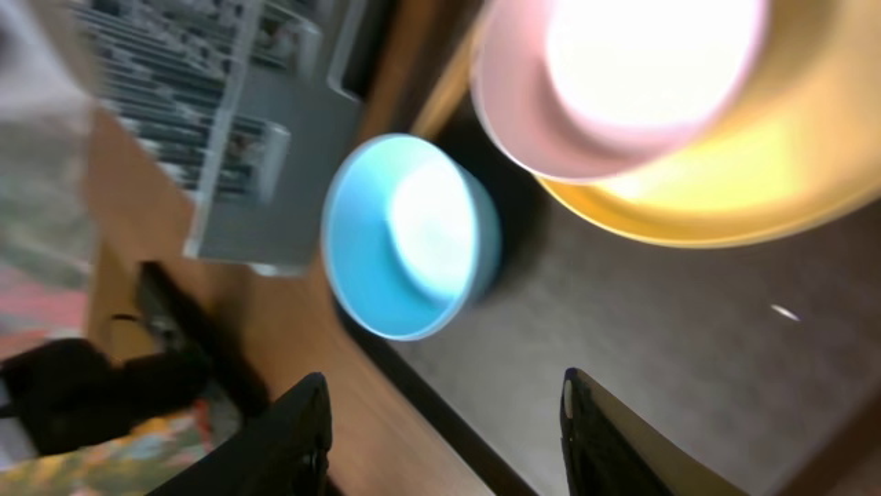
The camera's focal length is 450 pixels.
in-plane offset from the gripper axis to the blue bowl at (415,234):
Left by 1 inch, down by 2 inches.
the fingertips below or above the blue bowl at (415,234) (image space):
Below.
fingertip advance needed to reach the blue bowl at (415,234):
8 inches.
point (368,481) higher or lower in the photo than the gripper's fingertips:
Lower.
